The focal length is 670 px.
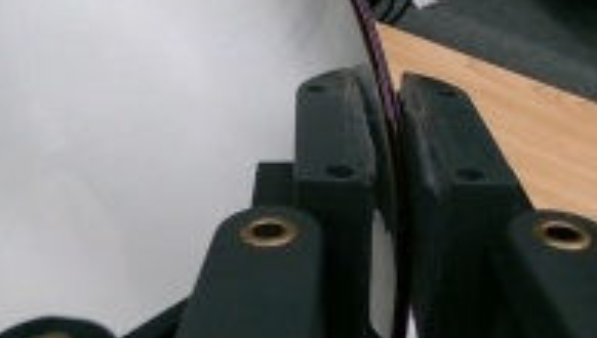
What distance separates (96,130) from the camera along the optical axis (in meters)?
0.150

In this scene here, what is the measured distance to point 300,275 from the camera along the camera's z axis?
0.064 metres

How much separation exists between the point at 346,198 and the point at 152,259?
0.079 metres

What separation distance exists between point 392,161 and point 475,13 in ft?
5.550

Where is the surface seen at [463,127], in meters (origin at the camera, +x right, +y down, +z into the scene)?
(0.022, -0.005, 0.087)

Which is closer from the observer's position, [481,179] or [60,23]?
[481,179]

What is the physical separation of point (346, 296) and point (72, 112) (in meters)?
0.098

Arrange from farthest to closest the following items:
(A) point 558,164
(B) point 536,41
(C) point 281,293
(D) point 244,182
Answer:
(B) point 536,41 > (A) point 558,164 > (D) point 244,182 > (C) point 281,293

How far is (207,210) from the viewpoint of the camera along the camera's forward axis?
13.2 cm

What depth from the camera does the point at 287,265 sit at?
0.213 ft

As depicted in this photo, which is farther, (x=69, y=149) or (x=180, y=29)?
(x=69, y=149)

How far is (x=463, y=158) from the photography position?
3.10 inches

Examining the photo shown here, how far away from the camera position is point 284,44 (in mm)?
113

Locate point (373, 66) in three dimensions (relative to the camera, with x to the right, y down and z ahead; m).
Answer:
(0.011, -0.015, 0.095)

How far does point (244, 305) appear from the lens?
2.37 inches

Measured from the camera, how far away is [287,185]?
3.36 inches

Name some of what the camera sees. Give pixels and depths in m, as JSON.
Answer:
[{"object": "white plate", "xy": [41, 170], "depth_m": 0.160}]

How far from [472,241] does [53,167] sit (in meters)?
0.113
